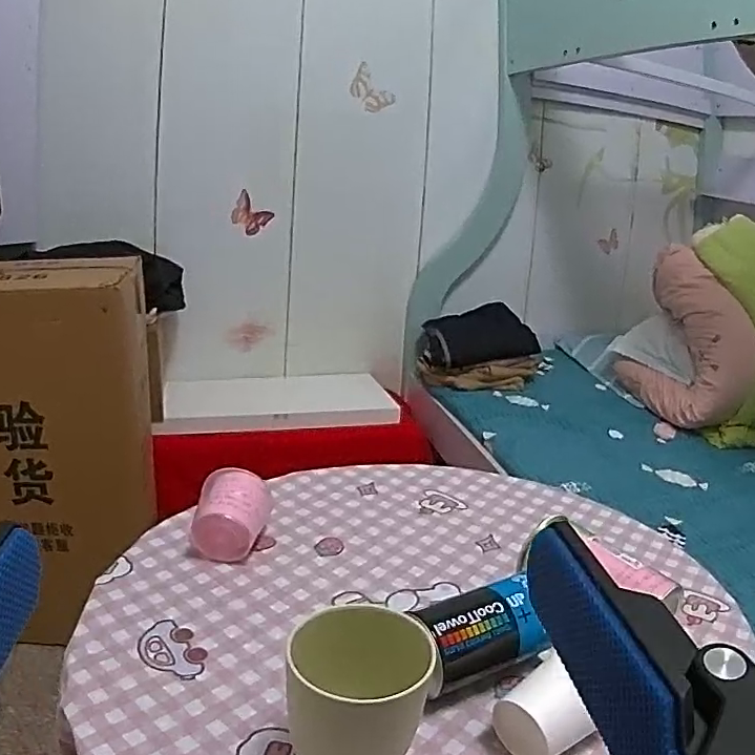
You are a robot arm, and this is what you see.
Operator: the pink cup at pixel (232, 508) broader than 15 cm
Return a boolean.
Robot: False
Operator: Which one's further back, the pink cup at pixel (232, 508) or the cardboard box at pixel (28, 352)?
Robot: The cardboard box, it's more distant.
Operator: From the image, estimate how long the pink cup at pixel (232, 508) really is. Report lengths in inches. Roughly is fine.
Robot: It measures roughly 3 in.
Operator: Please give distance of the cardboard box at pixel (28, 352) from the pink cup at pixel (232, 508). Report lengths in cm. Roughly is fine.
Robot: That's roughly 72 cm.
